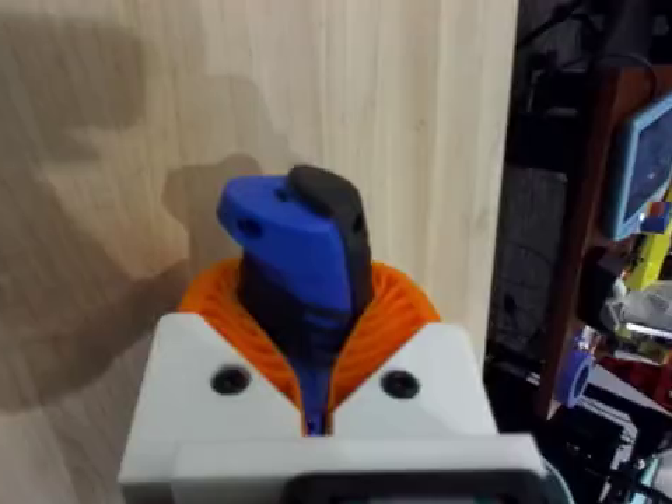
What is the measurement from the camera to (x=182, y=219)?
0.184 metres

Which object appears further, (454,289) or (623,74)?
(623,74)

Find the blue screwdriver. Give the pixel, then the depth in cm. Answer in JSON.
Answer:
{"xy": [293, 259], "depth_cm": 14.7}

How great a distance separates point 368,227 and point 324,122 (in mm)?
67

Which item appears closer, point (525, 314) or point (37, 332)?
point (37, 332)

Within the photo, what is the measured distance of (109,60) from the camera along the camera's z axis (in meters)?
0.150

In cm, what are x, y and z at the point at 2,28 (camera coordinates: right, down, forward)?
(-8.8, -5.9, 12.8)

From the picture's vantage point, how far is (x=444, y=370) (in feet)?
0.415

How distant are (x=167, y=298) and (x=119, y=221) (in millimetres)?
37

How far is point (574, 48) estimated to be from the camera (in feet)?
7.963

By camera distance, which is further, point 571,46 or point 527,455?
point 571,46

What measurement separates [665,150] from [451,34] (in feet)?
3.492

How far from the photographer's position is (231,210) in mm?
154

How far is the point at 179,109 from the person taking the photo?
0.172 m

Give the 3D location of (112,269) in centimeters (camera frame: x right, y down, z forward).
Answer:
(-7.6, 0.6, 16.9)

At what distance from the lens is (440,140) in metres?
0.300

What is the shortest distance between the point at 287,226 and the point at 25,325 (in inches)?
3.46

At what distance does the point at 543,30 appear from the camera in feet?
6.923
